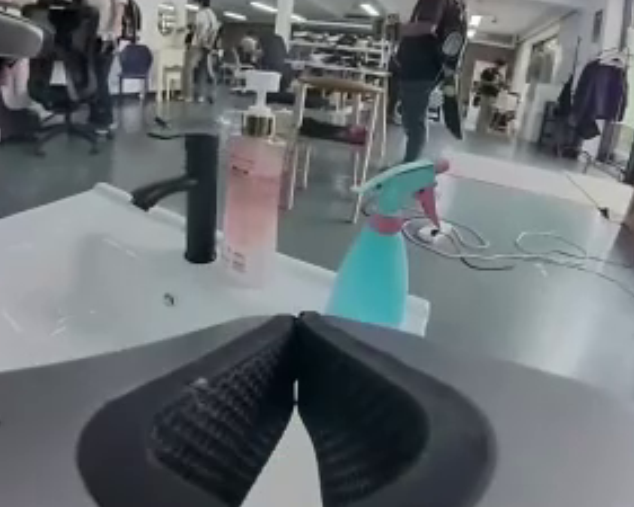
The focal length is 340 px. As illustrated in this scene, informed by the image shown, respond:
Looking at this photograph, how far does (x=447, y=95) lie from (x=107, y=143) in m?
2.762

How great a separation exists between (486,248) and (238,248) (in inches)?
65.29

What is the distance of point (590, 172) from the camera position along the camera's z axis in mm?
3616

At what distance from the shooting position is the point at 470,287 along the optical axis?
1467mm

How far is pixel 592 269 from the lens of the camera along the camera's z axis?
1.664 meters

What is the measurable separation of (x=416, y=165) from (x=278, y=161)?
15.6cm

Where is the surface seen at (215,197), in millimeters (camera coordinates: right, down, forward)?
(-134, -70, 439)

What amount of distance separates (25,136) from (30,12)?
1.190m

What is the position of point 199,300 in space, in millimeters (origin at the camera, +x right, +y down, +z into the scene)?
(-150, 66, 445)

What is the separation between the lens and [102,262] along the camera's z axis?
1.536ft

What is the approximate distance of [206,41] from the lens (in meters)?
4.524

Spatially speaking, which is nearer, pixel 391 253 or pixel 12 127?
pixel 391 253

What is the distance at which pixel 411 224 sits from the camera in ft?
6.305

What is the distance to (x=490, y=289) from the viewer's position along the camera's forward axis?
1.471m

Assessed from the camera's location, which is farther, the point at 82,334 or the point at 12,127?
the point at 12,127

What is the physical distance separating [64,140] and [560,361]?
358.1 centimetres

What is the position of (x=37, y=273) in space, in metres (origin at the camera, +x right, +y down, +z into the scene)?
(-0.390, 0.054, 0.415)

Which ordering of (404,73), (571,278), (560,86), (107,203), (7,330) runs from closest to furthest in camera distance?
1. (7,330)
2. (107,203)
3. (571,278)
4. (404,73)
5. (560,86)

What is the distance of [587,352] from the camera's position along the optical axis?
1.156 metres

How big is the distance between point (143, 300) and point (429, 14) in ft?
6.970

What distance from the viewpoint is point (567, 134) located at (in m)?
4.264

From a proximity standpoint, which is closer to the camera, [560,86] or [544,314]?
[544,314]

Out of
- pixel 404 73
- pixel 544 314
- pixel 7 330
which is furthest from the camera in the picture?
pixel 404 73
